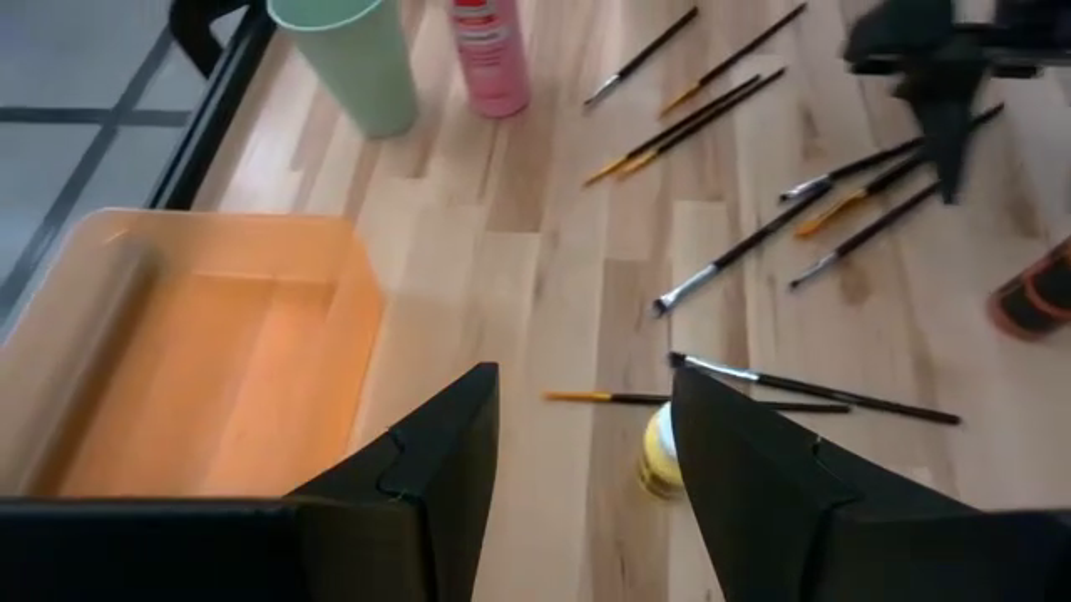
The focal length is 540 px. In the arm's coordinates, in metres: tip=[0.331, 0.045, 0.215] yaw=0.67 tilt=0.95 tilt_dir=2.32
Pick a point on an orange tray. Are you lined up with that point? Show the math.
Orange tray: at (188, 350)
Spot straight below the gripper: (606, 564)
Gap right in the image: about -0.268 m
Gap up in the image: about 0.132 m
Image right, in the arm's axes = (cos(yaw), sin(yaw)) = (cos(0.67), sin(0.67)) = (0.784, 0.621)
Image up, in the arm's axes = (-sin(yaw), cos(yaw)) = (-0.621, 0.784)
Move = gap right * image right + gap up * image up = -0.268 * (0.784, 0.621) + 0.132 * (-0.621, 0.784) = (-0.292, -0.063) m
New position = tip + move = (0.331, 0.045) + (-0.292, -0.063) = (0.039, -0.018) m
Distance to move = sqrt((-0.292)^2 + (-0.063)^2) = 0.299 m
Lined up (within 0.02 m)? 0.299 >= 0.02, so no
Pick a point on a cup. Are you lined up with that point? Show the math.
Cup: at (343, 32)
Spot straight below the gripper: (606, 564)
Gap right in the image: about -0.140 m
Gap up in the image: about 0.283 m
Image right, in the arm's axes = (cos(yaw), sin(yaw)) = (cos(0.67), sin(0.67)) = (0.784, 0.621)
Image up, in the arm's axes = (-sin(yaw), cos(yaw)) = (-0.621, 0.784)
Move = gap right * image right + gap up * image up = -0.140 * (0.784, 0.621) + 0.283 * (-0.621, 0.784) = (-0.286, 0.135) m
New position = tip + move = (0.331, 0.045) + (-0.286, 0.135) = (0.045, 0.180) m
Distance to move = sqrt((-0.286)^2 + 0.135^2) = 0.316 m
Lined up (within 0.02 m)? 0.316 >= 0.02, so no
